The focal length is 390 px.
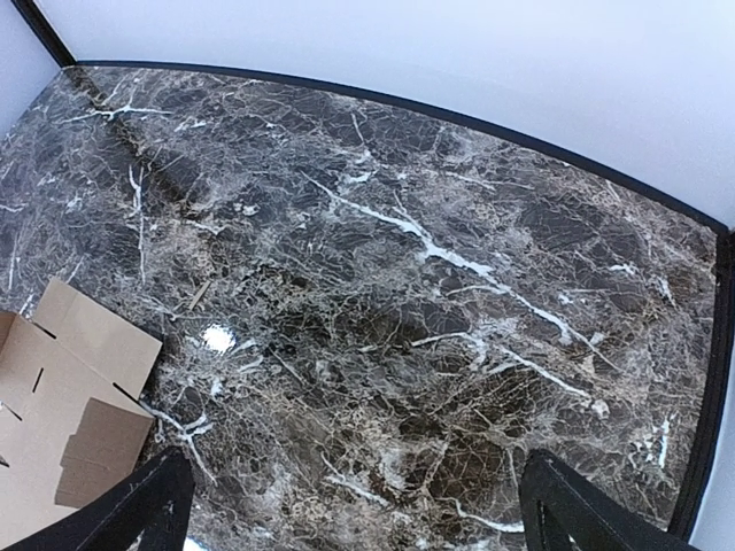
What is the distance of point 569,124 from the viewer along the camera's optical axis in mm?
331

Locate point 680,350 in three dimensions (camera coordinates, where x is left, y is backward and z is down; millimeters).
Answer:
(-279, -255, 64)

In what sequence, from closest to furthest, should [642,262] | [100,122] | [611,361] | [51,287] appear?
[611,361] → [642,262] → [51,287] → [100,122]

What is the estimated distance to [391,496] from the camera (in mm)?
249

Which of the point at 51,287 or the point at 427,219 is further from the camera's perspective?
the point at 51,287

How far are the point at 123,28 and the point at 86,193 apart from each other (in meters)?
0.311

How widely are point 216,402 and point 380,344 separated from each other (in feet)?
0.455

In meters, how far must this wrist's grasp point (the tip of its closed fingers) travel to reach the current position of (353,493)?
0.189

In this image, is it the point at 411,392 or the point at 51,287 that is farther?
the point at 51,287

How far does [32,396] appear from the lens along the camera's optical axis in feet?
1.003

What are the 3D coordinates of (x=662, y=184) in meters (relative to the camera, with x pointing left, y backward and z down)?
(-0.320, -0.319, -0.096)

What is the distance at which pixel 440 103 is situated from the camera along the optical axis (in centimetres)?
38.9

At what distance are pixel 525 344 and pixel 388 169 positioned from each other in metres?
0.197

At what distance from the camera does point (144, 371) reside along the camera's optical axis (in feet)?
0.989

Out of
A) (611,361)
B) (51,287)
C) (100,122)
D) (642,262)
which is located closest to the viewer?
(611,361)

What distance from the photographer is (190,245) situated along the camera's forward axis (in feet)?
1.152

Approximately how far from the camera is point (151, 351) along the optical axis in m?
0.307

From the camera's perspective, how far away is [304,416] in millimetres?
279

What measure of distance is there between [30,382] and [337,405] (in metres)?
0.340

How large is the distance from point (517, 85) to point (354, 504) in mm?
387

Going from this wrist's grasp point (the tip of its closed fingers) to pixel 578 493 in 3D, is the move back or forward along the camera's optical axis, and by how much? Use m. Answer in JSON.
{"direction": "back", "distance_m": 0.027}

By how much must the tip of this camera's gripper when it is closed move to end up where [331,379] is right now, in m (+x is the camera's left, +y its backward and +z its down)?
(0.019, -0.194, 0.025)

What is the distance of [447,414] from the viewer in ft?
0.877

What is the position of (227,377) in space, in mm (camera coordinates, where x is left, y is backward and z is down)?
(103, -297, 81)

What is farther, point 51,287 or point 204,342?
point 51,287

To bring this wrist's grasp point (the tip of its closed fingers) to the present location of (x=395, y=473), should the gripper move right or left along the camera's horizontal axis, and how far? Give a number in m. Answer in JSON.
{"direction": "right", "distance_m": 0.027}

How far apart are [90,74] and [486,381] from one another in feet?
2.552
